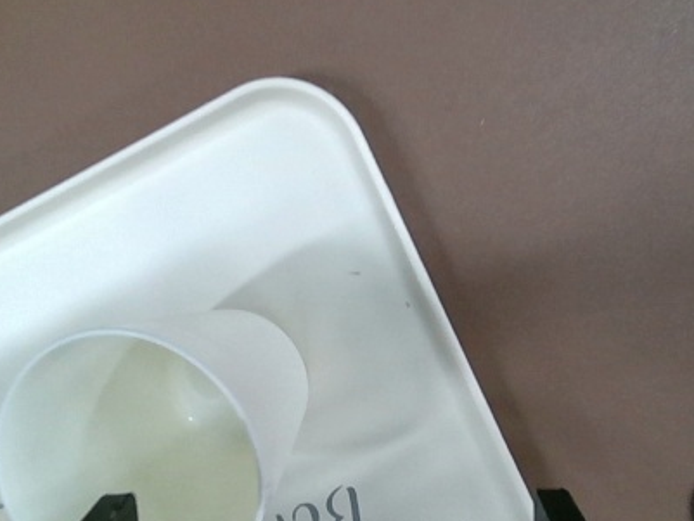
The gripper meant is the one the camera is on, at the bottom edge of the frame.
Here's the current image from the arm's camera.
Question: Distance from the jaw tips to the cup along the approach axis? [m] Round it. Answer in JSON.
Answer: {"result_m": 0.09}

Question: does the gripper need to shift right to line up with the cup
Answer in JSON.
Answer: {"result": false}

